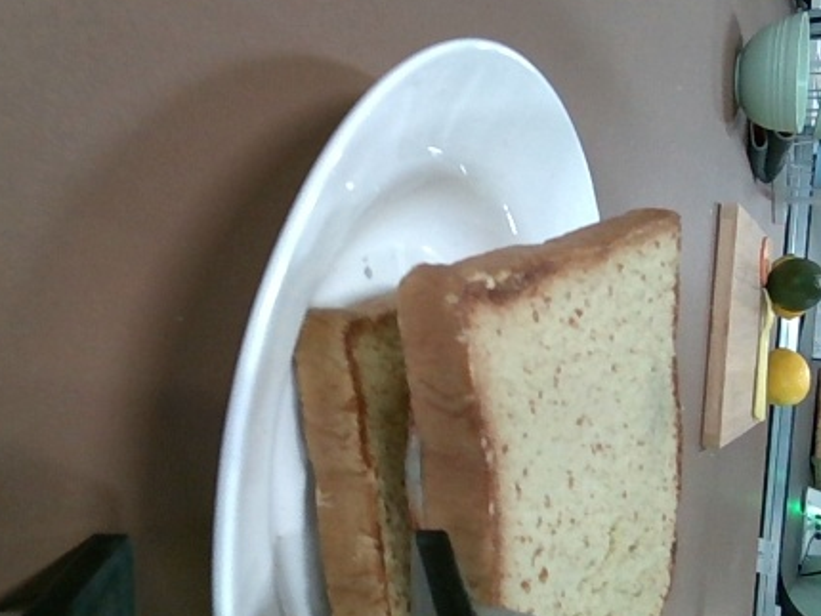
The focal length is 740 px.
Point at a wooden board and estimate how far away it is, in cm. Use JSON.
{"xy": [739, 237], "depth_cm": 72.2}
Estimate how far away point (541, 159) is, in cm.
25.0
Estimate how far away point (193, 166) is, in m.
0.16
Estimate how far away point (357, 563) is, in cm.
18.2
